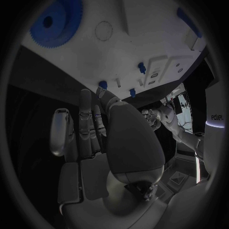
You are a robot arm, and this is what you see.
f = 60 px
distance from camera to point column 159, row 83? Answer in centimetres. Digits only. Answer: 22.9
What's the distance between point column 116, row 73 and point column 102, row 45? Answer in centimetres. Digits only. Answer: 7.1
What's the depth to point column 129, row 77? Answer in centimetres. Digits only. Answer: 16.5
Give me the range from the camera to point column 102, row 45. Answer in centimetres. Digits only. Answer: 7.6
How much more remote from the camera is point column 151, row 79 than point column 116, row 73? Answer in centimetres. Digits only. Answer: 3.7
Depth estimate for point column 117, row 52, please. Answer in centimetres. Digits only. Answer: 9.3
